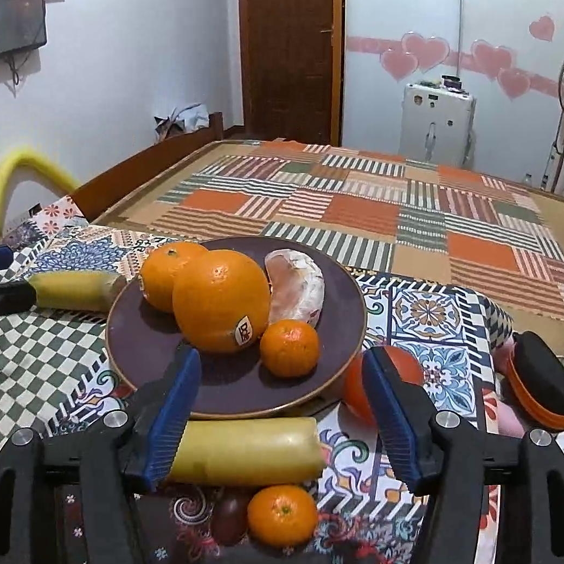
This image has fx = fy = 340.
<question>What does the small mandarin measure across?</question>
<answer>3.7 cm</answer>
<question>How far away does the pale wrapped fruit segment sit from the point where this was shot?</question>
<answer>25.1 cm</answer>
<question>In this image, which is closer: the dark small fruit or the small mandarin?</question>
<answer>The dark small fruit</answer>
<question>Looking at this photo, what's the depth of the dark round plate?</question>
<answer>22.9 cm</answer>
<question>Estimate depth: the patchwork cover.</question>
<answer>83.6 cm</answer>
